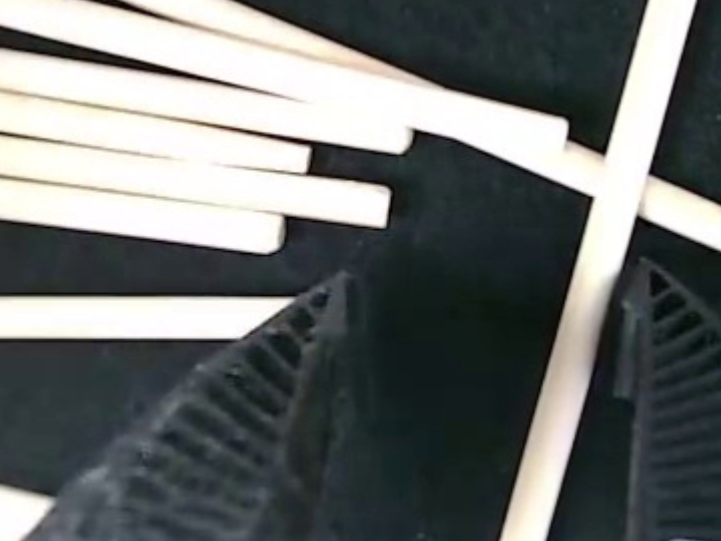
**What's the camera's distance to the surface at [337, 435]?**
13.1 cm

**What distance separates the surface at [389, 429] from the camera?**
13.1 cm

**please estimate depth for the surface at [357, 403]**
13.1 cm

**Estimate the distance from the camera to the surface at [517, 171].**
12.4 cm

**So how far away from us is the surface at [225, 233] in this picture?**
12.7 cm

